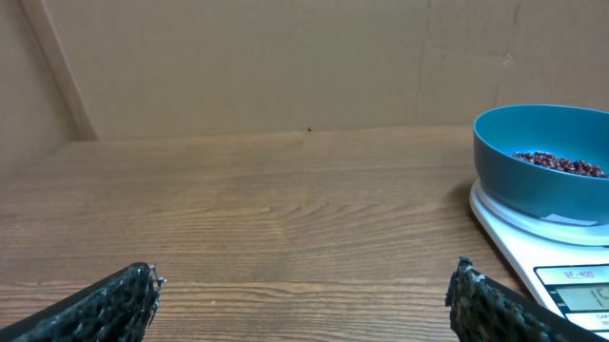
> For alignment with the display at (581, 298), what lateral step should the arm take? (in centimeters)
Right: 21.8 cm.
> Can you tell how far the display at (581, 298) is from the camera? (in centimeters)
~24.2 cm.
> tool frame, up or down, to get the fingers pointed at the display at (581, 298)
Down.
